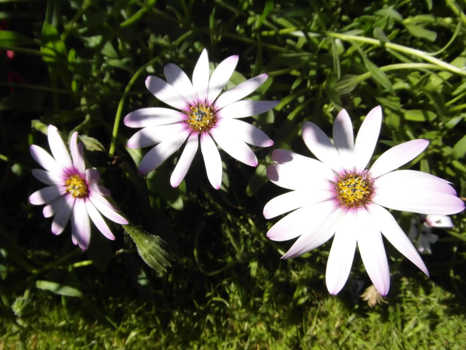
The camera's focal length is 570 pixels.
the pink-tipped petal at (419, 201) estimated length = 26 millimeters
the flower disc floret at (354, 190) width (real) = 12 millimeters
